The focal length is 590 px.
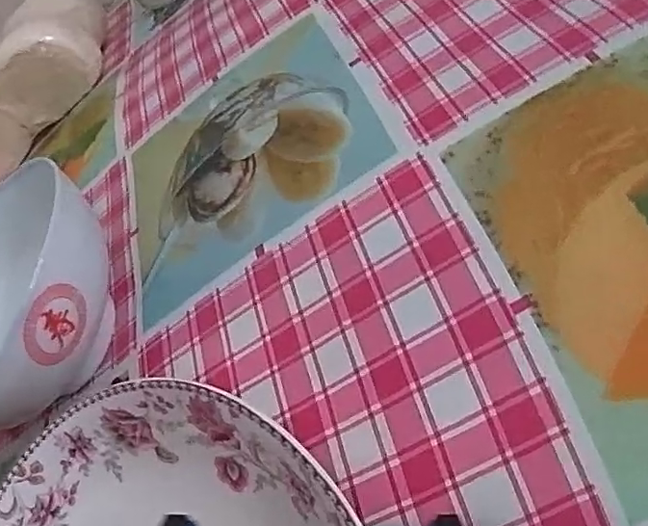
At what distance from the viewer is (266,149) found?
225 millimetres

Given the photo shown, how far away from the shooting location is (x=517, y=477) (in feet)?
0.382

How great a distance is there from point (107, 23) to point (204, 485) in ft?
1.309

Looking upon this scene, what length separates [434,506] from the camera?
0.404 ft

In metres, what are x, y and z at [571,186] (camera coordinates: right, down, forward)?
(0.064, -0.022, 0.145)

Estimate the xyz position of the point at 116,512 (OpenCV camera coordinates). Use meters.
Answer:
(-0.066, 0.077, 0.167)

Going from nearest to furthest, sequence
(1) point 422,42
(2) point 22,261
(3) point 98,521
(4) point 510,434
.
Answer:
(4) point 510,434
(3) point 98,521
(1) point 422,42
(2) point 22,261

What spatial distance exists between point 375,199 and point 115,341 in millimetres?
119

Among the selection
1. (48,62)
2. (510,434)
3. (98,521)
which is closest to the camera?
(510,434)

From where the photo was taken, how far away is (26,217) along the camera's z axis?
0.235 meters

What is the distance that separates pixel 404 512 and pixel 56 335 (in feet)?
0.403

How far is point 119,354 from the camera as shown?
218mm

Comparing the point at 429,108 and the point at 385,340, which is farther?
the point at 429,108

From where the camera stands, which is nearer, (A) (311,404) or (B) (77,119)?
(A) (311,404)

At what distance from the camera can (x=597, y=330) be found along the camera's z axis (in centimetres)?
12.3

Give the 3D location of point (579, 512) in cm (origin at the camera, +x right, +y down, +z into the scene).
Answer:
(5.3, 4.9, 10.5)

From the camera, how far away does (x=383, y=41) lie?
8.59 inches

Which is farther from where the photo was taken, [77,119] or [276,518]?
[77,119]

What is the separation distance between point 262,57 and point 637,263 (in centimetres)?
19.3

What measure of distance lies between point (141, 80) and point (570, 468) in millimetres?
305

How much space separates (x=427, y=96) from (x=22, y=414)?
0.176 m

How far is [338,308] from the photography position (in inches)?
6.57

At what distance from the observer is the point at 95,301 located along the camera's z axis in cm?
19.6
